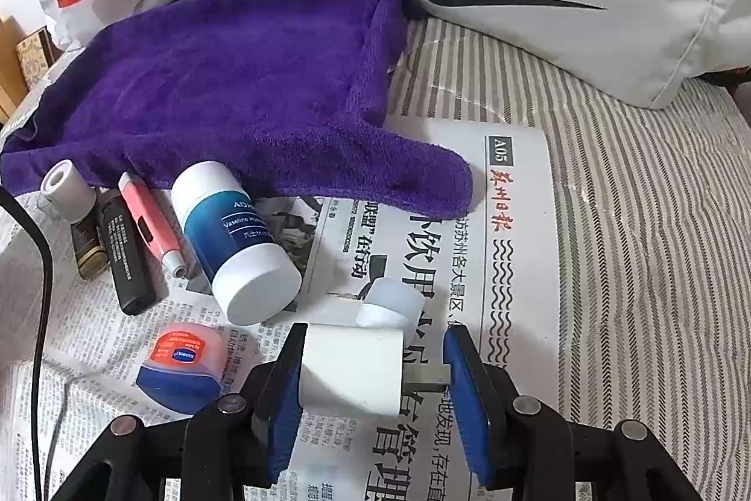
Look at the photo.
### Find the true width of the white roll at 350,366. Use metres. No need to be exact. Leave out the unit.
0.03

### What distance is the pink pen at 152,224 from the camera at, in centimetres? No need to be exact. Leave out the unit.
17

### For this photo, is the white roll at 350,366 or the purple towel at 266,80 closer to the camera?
white roll

